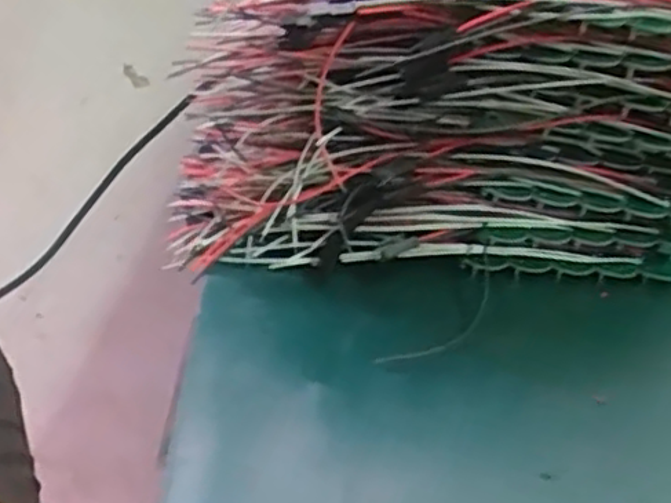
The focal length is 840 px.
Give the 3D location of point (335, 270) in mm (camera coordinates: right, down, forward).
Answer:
(0, 8, 369)

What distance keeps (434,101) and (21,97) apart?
403 millimetres

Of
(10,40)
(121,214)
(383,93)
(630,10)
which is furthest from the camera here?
(121,214)

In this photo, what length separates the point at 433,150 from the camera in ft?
1.140

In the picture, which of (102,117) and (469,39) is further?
(102,117)

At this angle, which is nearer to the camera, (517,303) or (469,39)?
(469,39)

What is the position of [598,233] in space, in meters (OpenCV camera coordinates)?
(0.110, -0.008, 0.362)

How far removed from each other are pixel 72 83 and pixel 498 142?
1.289 ft

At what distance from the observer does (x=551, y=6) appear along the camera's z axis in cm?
30.0

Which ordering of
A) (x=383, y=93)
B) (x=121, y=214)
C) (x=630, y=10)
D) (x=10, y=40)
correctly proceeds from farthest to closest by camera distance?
(x=121, y=214) → (x=10, y=40) → (x=383, y=93) → (x=630, y=10)

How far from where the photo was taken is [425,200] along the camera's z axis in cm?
35.7

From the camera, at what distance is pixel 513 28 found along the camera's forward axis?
1.018 ft

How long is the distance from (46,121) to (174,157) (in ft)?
0.342

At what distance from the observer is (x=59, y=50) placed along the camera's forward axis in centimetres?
61.3

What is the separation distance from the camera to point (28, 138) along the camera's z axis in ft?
2.112

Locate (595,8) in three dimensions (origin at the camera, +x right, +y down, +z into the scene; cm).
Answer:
(9.4, -8.8, 30.4)

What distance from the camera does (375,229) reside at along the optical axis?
365 mm

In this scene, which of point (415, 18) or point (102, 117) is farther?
point (102, 117)

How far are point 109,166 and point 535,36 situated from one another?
417 mm

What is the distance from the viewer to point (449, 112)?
0.341 meters

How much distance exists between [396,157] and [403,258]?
45 mm

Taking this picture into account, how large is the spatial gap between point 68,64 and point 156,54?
0.066 metres

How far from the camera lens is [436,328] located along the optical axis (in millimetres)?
335
